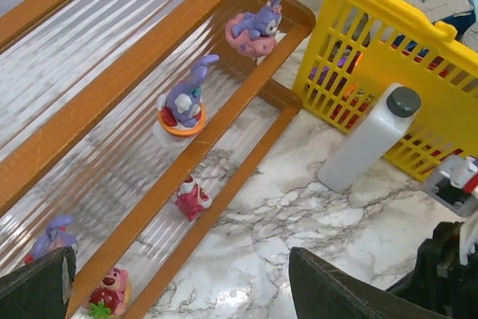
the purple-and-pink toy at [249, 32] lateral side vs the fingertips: Right.
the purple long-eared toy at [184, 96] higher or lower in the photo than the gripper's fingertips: Higher.
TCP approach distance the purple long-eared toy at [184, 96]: 0.210m.
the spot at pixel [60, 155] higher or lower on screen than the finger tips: Higher.
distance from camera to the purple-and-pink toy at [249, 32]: 0.432m.
